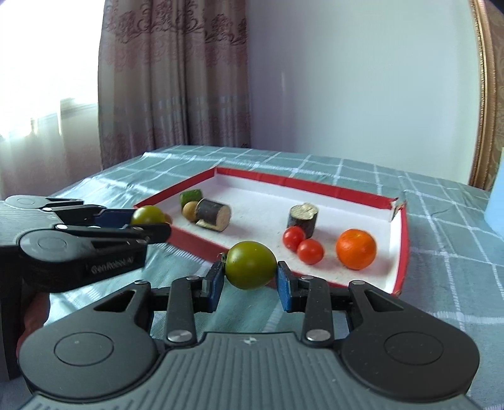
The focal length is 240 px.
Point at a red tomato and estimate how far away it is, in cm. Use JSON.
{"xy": [310, 251], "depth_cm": 22.8}
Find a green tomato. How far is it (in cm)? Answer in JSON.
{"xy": [251, 264], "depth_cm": 13.1}
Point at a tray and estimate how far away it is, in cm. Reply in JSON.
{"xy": [260, 200], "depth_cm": 36.8}
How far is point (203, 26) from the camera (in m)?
0.865
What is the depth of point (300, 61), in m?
1.020
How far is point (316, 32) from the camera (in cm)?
89.3
